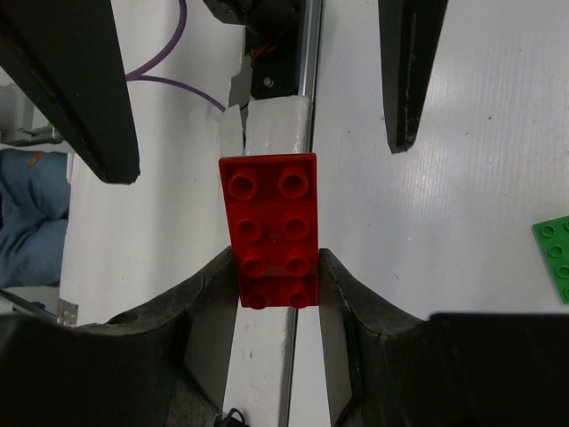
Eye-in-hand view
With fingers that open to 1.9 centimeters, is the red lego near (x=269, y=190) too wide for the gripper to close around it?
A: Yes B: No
A: Yes
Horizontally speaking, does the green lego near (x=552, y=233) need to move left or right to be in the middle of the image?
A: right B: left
B: left
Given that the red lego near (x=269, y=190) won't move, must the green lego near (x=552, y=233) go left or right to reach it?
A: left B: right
A: left
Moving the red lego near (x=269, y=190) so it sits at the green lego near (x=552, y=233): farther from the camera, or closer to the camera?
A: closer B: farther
B: farther
